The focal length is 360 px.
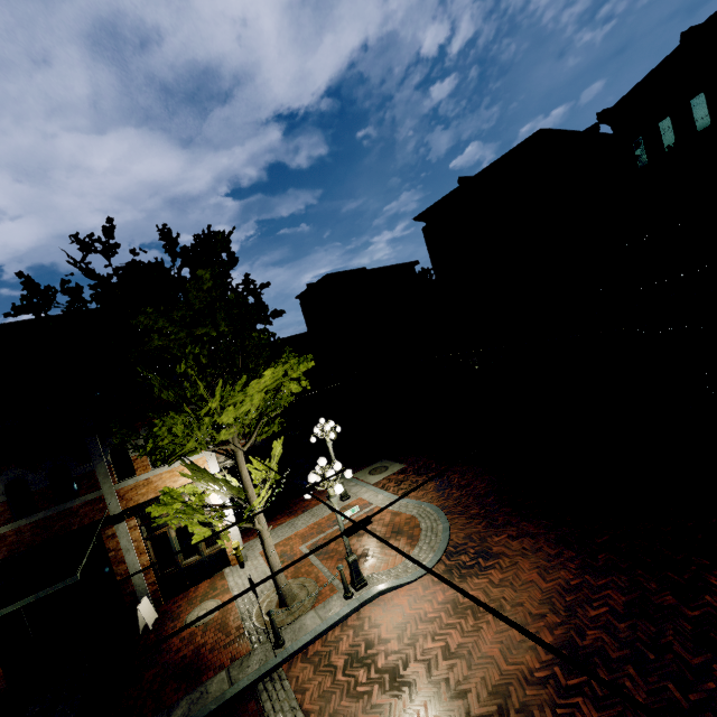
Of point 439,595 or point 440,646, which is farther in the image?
point 439,595

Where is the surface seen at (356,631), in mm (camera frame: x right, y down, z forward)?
(-40, 6444, 8469)

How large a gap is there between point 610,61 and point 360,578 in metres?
99.3

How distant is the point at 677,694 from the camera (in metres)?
5.52

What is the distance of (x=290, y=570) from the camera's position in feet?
37.7

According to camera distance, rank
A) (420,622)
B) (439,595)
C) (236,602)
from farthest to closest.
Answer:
(236,602) > (439,595) > (420,622)

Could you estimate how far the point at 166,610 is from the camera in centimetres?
1133

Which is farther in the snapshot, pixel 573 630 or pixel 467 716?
pixel 573 630

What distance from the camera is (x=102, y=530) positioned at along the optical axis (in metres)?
11.1

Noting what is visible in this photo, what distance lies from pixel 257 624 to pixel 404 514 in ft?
19.1

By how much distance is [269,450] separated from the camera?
28469 mm

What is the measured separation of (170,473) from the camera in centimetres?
1204

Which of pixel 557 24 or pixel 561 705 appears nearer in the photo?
pixel 561 705

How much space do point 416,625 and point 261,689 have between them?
3.56 meters

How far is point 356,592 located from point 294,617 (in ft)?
5.64

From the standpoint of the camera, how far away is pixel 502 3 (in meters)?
74.3

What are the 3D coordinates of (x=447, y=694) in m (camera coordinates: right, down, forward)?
(1.61, 6.07, 6.48)

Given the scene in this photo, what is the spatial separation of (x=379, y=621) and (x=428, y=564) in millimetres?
2115

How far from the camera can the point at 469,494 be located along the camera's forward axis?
43.4 ft

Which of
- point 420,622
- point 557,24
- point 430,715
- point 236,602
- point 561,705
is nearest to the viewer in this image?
point 561,705

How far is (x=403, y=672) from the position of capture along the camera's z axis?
711 cm

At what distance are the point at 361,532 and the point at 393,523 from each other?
3.87 feet

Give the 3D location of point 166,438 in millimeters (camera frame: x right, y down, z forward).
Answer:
(-3842, 1602, 7168)
